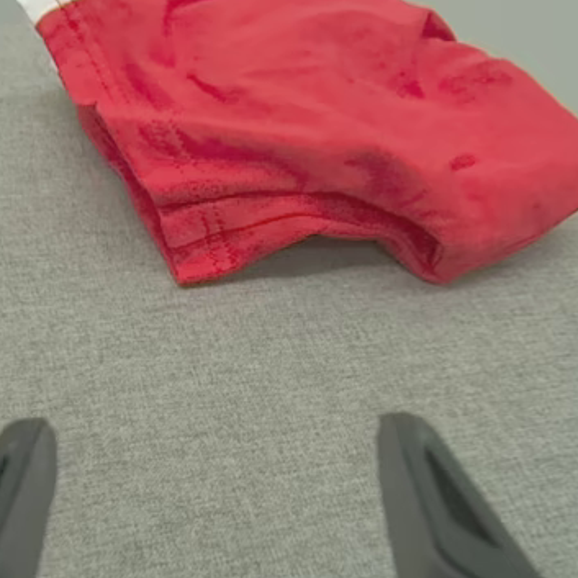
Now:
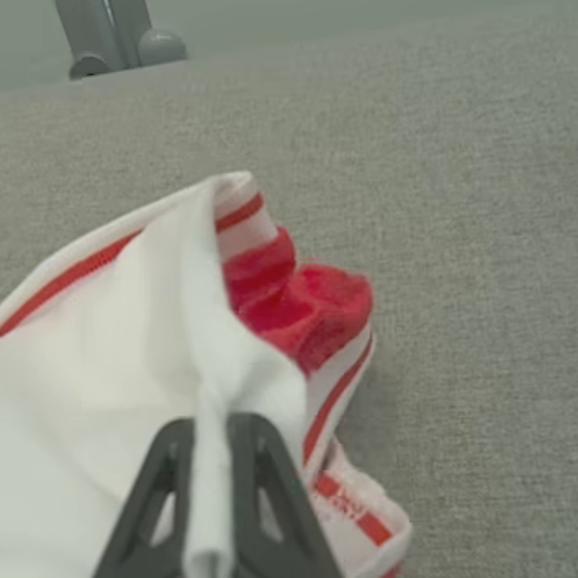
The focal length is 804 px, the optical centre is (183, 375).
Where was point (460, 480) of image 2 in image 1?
out of view
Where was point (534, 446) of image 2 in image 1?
out of view
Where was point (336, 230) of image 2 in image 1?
out of view
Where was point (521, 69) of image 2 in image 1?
out of view
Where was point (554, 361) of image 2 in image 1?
out of view
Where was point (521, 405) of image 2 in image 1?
out of view
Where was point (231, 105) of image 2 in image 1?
out of view
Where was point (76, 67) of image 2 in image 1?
out of view
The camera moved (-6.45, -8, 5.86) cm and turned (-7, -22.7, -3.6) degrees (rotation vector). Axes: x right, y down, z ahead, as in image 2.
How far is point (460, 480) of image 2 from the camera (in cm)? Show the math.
Same point in image 1: out of view, so can't triangulate
Depth by eye: about 18.8 cm
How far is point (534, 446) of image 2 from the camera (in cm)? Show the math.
Same point in image 1: out of view, so can't triangulate
Depth by eye: about 19.0 cm
